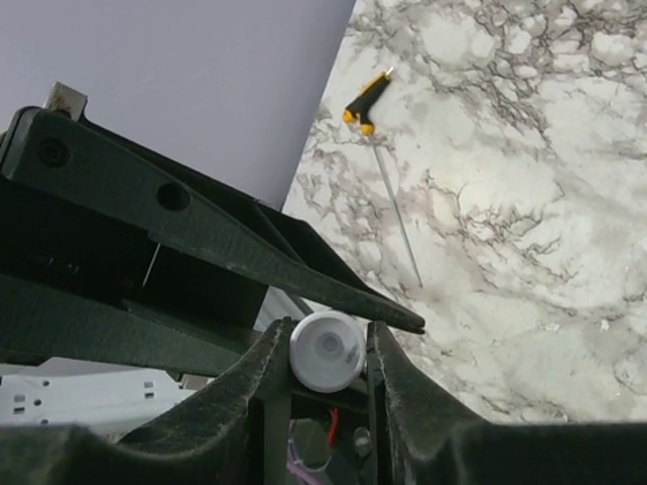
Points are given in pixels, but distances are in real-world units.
dist point column 105, row 259 to point column 113, row 183 - 1.2 inches
extra camera distance point column 388, row 186 compared to point column 80, row 264 - 16.7 inches
point column 388, row 186–point column 623, row 169 distance - 10.2 inches
point column 105, row 332 camera distance - 6.1 inches
